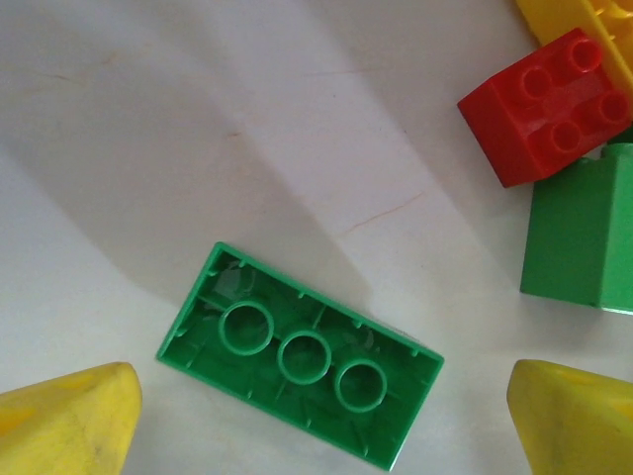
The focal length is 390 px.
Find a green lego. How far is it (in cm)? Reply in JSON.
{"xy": [253, 333], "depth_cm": 10.8}
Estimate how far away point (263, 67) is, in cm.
11.7
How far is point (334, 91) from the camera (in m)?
0.12
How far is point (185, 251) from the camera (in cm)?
11.4
